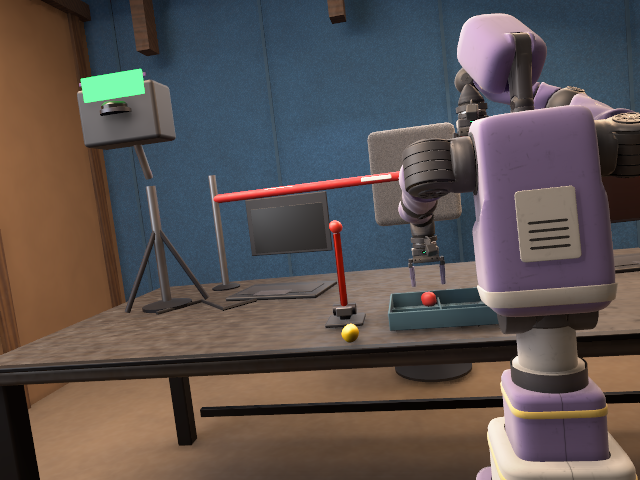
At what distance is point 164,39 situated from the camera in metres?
3.88

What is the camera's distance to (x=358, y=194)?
3758mm

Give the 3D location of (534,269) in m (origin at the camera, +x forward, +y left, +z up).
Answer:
(0.771, -0.332, -0.046)

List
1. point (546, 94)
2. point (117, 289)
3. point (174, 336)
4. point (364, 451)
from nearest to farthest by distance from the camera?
1. point (546, 94)
2. point (174, 336)
3. point (364, 451)
4. point (117, 289)

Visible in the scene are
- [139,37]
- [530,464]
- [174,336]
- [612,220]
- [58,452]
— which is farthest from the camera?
[139,37]

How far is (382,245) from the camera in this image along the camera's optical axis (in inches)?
148.43

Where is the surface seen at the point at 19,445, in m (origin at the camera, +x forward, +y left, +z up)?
(1.343, 0.810, -0.554)

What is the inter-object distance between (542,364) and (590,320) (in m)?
0.10

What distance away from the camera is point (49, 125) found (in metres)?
3.47

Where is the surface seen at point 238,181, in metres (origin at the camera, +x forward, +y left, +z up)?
(3.904, 0.639, 0.459)

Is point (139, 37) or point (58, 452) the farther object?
point (139, 37)

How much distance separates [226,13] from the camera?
3774 mm

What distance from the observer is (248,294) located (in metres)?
1.84

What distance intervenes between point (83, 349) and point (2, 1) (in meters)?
2.88

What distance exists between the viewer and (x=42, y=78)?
11.315 ft

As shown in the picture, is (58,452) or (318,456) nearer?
(318,456)

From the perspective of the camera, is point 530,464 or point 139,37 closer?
point 530,464

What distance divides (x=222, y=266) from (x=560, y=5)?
2.96m

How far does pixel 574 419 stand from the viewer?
78.1cm

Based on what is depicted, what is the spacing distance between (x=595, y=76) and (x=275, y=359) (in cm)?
331.3

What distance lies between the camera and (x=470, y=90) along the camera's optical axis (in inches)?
43.88

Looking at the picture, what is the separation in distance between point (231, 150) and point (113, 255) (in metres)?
1.28

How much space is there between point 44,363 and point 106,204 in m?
2.98
